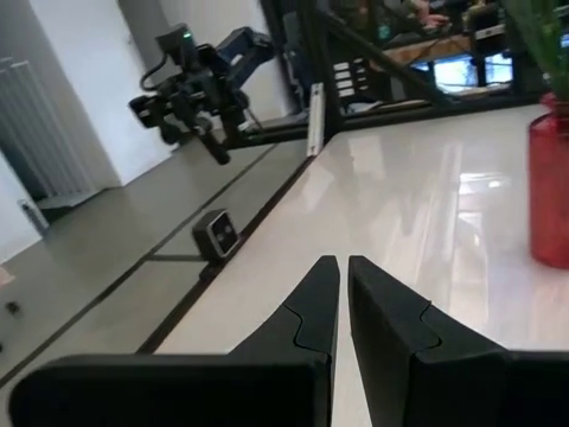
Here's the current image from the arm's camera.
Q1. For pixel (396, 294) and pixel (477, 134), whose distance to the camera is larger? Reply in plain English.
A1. Seen from the camera, of pixel (396, 294) and pixel (477, 134) the further one is pixel (477, 134).

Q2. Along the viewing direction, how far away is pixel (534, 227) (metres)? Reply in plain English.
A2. The z-distance from the camera to pixel (534, 227) is 0.290 m.

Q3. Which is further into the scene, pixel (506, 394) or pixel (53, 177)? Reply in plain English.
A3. In this photo, of pixel (506, 394) and pixel (53, 177), the more distant one is pixel (53, 177).

